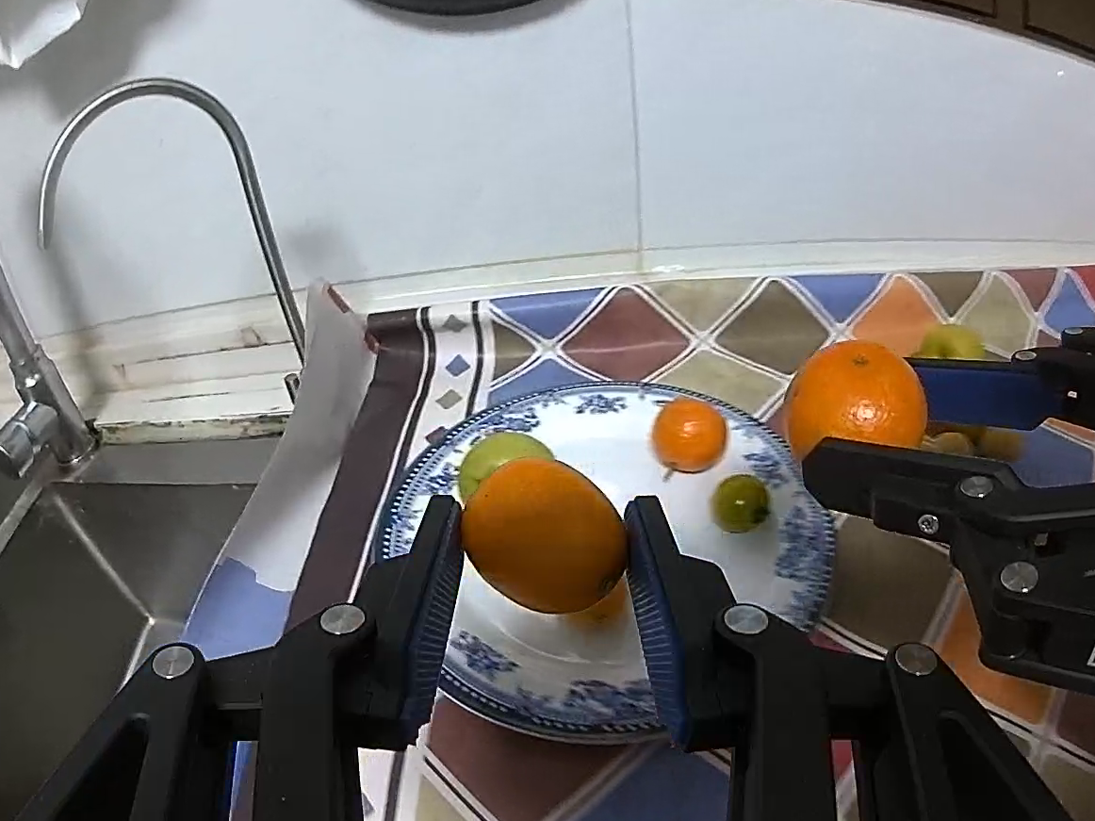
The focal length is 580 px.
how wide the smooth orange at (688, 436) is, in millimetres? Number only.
39
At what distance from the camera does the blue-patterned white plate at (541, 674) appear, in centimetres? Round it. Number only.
21
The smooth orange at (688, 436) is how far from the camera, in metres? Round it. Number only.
0.28
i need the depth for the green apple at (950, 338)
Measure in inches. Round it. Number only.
12
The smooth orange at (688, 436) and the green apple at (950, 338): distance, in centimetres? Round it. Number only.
20
